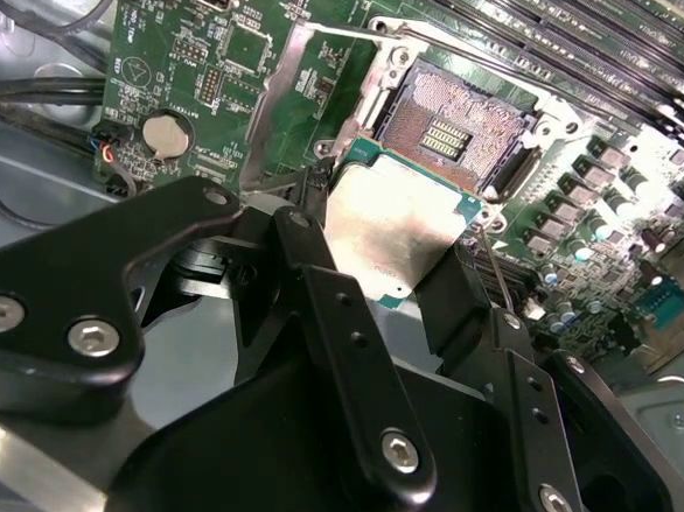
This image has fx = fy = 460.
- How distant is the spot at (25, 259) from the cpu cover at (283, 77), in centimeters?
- Best guess: 14.5 cm.
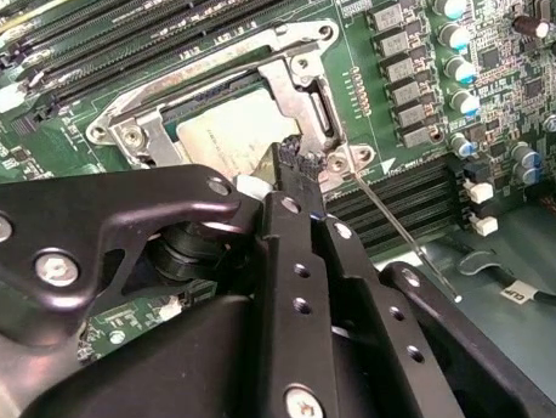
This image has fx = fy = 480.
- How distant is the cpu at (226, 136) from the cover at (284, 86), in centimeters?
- Best guess: 2.9 cm.
